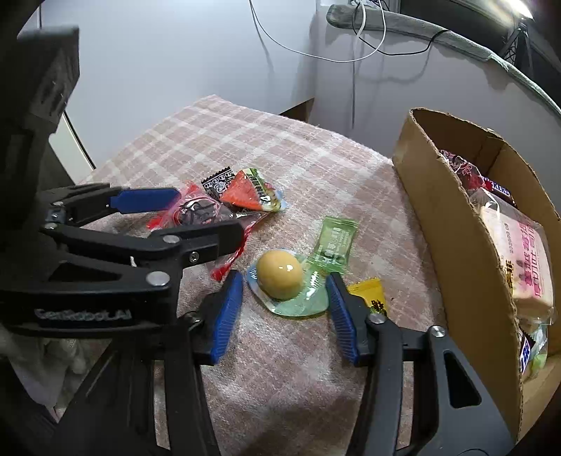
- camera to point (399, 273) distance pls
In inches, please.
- Roughly 4.9 in from the viewpoint.
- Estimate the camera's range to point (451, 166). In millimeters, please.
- I'd say 129 mm.
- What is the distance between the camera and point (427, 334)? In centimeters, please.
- 6.0 cm.
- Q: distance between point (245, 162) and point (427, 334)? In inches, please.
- Roughly 7.4 in.
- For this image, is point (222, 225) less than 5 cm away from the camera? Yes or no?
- no
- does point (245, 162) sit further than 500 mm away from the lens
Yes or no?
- no
